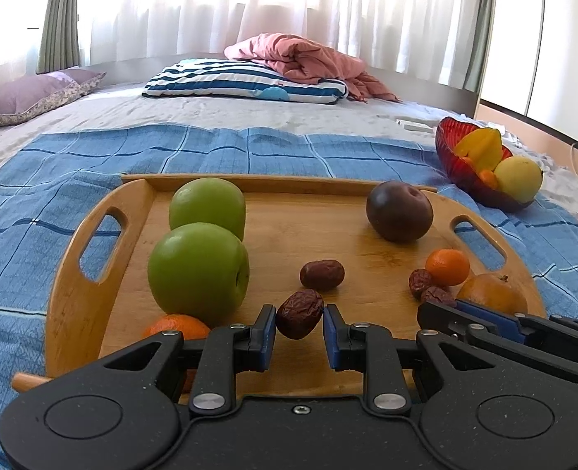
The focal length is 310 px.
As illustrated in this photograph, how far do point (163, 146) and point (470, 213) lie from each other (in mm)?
408

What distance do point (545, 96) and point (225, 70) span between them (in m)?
1.304

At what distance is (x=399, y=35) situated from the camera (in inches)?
50.83

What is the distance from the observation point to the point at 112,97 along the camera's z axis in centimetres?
92.1

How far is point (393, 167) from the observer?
449 mm

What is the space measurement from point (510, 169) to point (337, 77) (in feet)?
2.538

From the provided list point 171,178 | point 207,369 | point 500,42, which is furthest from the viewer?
point 500,42

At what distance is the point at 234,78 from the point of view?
886 mm

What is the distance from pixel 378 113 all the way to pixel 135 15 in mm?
1251

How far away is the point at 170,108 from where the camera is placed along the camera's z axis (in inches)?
28.47

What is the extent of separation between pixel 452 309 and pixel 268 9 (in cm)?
153.3

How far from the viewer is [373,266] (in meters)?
0.238

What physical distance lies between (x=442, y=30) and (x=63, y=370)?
1.912m

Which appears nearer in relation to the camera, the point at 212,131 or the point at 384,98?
the point at 212,131

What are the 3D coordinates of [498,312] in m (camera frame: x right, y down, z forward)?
(0.111, 0.041, 0.133)

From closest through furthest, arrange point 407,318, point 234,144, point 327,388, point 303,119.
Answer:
point 327,388, point 407,318, point 234,144, point 303,119

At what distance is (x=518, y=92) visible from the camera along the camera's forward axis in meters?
1.030

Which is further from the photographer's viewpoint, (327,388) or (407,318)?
(407,318)

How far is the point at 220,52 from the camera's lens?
4.085 feet

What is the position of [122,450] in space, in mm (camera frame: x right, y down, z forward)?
(-31, 39, 40)

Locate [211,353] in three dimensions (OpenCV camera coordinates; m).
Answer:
(-0.023, 0.034, 0.083)

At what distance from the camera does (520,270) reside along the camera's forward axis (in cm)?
20.9
